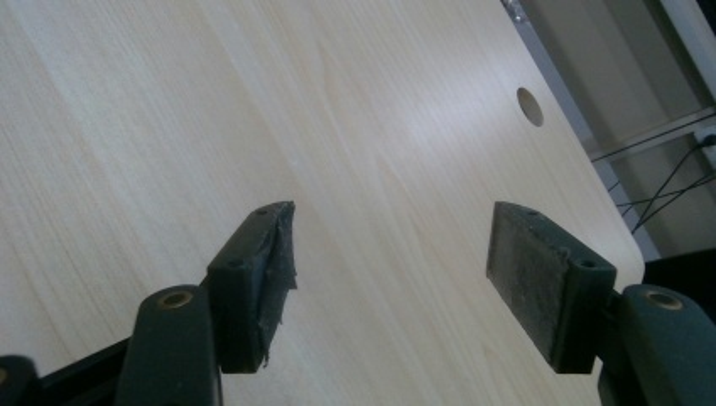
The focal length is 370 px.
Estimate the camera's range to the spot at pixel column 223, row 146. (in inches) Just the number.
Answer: 7.2
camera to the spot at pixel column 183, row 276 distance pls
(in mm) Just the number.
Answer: 154
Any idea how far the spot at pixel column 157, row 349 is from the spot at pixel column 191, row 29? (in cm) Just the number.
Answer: 18.6
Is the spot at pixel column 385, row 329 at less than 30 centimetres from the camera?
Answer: yes
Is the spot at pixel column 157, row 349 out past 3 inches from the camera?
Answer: no
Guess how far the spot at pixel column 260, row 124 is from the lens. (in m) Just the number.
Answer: 0.199
